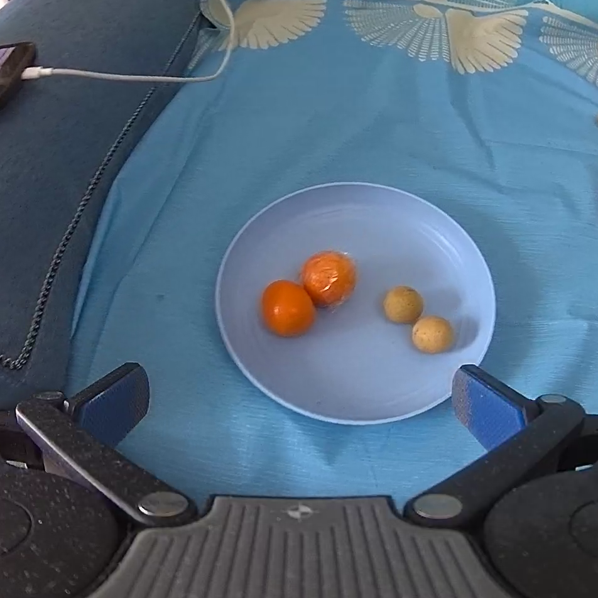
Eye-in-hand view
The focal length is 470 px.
Identify which is larger in the physical world, the orange fruit seen at (328, 273) or the pale blue plate seen at (356, 369). pale blue plate
Imagine sliding the pale blue plate seen at (356, 369) to where the orange fruit seen at (328, 273) is: how far left/right, up/down and forward/back does it go, by the camera's axes? I need it in meters. left by 0.018; up by 0.065; forward by 0.010
